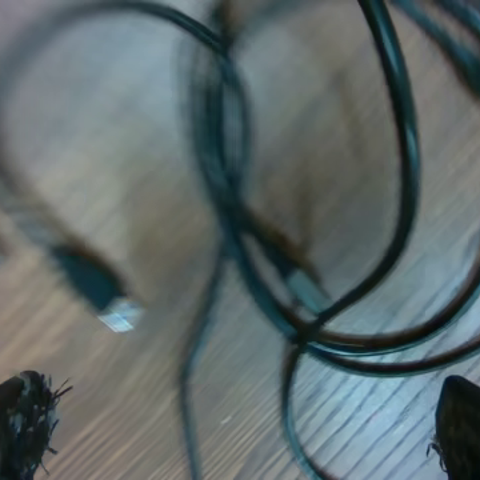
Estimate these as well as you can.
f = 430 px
Input: how wide the black plug @ (92, 280) is, in mm?
Output: That'd be about 17 mm.
Input: Let me know the length of the black plug @ (92, 280). Measure in mm.
Output: I make the black plug @ (92, 280) about 49 mm.
